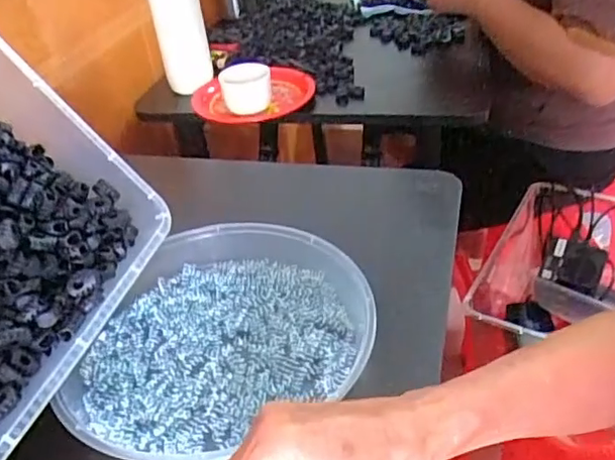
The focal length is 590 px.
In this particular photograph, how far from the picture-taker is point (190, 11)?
0.836m

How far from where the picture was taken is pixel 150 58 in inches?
36.25

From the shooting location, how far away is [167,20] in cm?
84.8

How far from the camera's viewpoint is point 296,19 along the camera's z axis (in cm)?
96.2

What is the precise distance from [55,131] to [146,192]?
8.4cm

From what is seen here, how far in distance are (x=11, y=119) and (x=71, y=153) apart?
5.0cm

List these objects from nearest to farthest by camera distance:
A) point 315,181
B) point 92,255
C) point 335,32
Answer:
point 92,255, point 315,181, point 335,32

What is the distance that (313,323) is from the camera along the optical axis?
45.8cm

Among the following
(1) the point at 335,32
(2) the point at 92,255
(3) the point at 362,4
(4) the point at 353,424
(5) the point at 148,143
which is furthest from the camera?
(3) the point at 362,4

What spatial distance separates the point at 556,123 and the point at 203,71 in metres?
0.569

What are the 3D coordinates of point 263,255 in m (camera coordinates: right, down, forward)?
(-0.040, 0.023, 0.528)

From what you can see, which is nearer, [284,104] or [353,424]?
[353,424]

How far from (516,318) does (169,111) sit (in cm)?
56.8

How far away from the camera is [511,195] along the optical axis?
3.460 feet

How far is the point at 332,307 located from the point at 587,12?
1.748 feet

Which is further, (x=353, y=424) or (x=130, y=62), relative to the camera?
(x=130, y=62)

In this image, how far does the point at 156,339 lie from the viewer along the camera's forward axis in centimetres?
46.4

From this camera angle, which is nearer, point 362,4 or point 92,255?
point 92,255

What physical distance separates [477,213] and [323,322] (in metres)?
0.691

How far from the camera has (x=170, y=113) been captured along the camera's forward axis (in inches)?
33.45

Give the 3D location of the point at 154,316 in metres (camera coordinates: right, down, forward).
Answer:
(-0.127, 0.071, 0.482)

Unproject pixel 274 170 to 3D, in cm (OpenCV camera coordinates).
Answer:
(-4.0, -7.0, 70.0)

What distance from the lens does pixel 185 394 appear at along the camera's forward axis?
41.4 centimetres
